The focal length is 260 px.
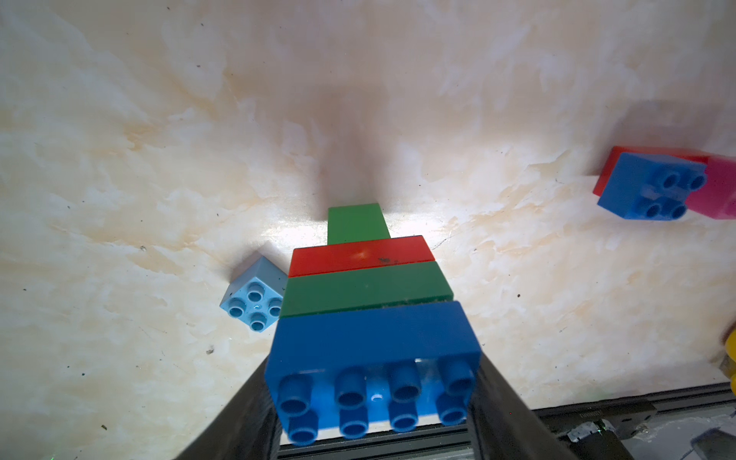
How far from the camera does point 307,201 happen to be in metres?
0.154

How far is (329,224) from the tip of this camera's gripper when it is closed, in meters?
0.072

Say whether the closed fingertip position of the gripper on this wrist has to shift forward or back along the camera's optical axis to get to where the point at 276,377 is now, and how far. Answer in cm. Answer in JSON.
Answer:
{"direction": "back", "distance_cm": 2.6}

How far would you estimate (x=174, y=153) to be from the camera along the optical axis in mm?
132

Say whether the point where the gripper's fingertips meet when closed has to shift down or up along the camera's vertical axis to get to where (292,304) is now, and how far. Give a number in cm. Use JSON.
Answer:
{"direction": "up", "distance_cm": 2.3}

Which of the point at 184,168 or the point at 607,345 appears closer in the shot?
the point at 184,168

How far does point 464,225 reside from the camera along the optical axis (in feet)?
0.586

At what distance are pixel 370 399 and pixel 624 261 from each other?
0.862 ft

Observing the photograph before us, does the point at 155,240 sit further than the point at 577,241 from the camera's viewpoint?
No

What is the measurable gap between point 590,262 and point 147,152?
31.6cm

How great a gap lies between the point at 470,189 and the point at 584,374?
0.291m

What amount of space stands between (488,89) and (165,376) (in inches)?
11.58

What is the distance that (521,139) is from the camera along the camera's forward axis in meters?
0.157

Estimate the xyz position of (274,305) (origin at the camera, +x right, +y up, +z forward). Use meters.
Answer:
(-0.058, -0.047, 0.157)

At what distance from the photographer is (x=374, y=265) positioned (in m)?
0.109

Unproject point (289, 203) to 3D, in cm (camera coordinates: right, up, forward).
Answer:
(-4.8, 1.1, 15.3)

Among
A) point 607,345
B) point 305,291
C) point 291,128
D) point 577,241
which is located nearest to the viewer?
point 305,291

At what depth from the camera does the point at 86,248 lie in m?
0.146

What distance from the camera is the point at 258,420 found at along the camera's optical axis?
0.065 metres

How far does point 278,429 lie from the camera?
0.064 m

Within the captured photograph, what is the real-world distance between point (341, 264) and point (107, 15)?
0.136 m

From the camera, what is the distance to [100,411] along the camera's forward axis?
20.6cm

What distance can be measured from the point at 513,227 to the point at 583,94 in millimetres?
84

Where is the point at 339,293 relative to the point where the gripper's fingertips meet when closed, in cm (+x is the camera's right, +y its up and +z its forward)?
(-1.1, 2.6, 0.0)

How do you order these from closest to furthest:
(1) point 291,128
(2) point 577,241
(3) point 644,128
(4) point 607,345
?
(1) point 291,128 < (3) point 644,128 < (2) point 577,241 < (4) point 607,345

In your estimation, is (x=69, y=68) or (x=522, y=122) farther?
(x=522, y=122)

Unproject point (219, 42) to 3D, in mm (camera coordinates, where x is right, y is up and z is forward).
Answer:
(-67, 76, 115)
